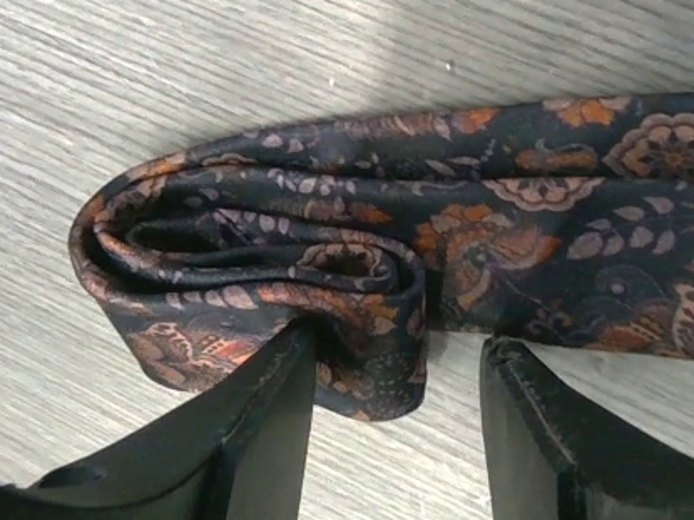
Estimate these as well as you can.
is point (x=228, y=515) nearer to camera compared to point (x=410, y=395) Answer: Yes.
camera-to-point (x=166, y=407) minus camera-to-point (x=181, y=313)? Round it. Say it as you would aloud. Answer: Six centimetres.
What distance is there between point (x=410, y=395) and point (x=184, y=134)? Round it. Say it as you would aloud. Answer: Seven centimetres.
